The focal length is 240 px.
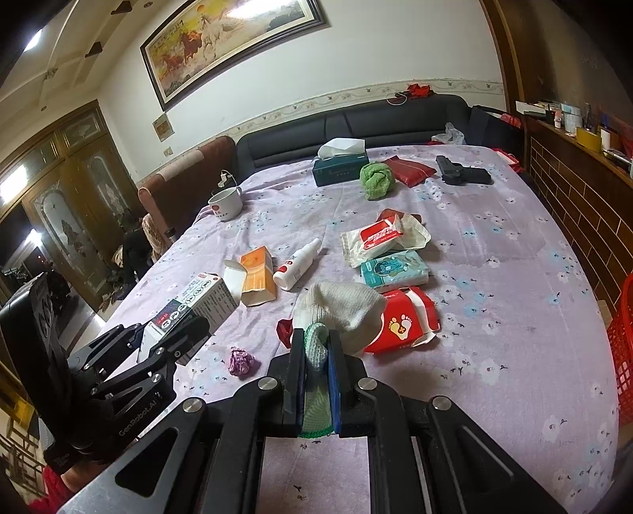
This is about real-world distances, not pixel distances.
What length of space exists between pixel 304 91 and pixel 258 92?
40.6 cm

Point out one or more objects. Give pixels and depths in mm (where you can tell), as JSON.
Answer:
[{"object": "spray bottle", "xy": [299, 265], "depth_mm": 336}, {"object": "red basket", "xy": [621, 340]}, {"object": "glove", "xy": [344, 305], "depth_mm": 141}, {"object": "mug", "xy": [226, 204], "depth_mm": 581}, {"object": "purple wrapper", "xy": [240, 362], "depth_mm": 244}, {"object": "orange box", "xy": [257, 277], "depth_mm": 339}]

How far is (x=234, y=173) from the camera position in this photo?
73.76 inches

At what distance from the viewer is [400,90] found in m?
1.25

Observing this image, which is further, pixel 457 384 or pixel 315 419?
pixel 457 384

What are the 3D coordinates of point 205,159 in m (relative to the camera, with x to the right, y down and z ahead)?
(-0.864, -0.928, 1.684)

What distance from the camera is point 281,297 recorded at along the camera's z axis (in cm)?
33.0

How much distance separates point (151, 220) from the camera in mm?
1514

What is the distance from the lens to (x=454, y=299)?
243 millimetres

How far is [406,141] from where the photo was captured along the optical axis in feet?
4.11

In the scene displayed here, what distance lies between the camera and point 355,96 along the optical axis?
4.584 feet

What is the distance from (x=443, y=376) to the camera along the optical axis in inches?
7.31

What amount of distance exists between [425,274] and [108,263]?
370.9cm

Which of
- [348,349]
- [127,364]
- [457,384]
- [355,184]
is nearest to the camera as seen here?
[348,349]

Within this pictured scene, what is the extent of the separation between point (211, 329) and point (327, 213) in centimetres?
34.8

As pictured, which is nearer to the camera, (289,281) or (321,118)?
(289,281)

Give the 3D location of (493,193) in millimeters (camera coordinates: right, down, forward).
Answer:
(361, -158, 364)

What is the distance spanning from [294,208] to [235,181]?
5.134 feet
